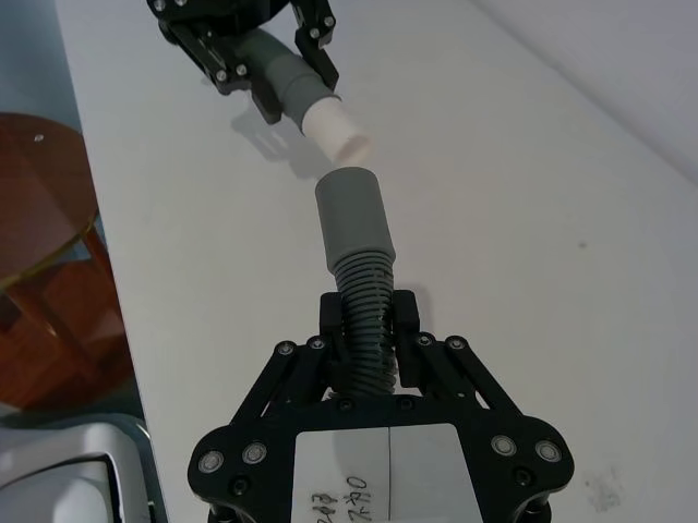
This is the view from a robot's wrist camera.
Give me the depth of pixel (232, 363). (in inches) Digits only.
10.0
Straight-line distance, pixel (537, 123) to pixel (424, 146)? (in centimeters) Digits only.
11.2
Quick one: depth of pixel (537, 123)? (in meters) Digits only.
0.386
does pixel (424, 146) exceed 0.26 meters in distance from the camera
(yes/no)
Yes.
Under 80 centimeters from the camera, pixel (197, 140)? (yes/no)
Yes.
